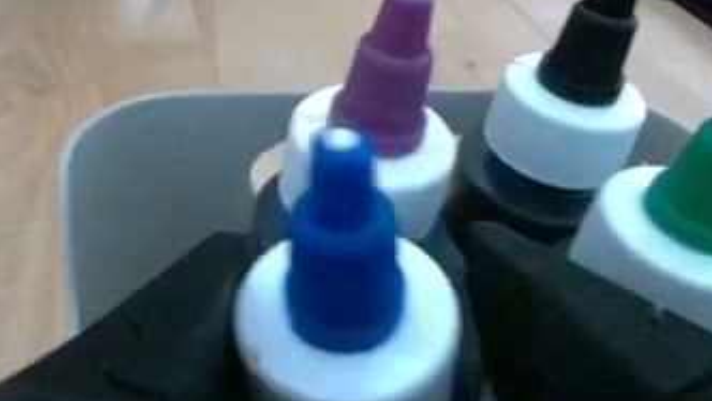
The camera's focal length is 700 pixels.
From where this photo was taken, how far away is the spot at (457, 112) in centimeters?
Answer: Maybe 16.2 cm.
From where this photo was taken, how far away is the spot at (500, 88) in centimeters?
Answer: Maybe 13.4 cm.
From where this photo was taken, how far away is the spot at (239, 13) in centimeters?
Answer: Maybe 33.9 cm.
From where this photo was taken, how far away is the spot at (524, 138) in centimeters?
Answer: Maybe 12.9 cm.
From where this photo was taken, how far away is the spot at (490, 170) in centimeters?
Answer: Maybe 13.7 cm.
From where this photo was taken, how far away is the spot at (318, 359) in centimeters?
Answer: Maybe 8.0 cm.
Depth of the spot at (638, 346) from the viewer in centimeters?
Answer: The camera is 7.1 cm from the spot at (638, 346).
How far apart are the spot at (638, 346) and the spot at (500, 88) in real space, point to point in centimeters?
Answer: ~7.2 cm
